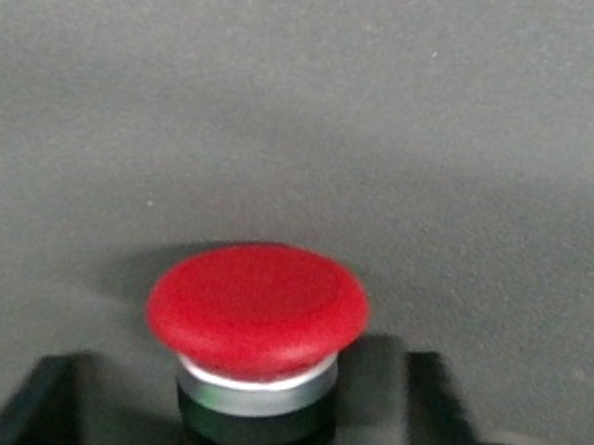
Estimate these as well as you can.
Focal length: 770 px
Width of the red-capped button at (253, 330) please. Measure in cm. 3.8
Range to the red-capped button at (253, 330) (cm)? 12.5
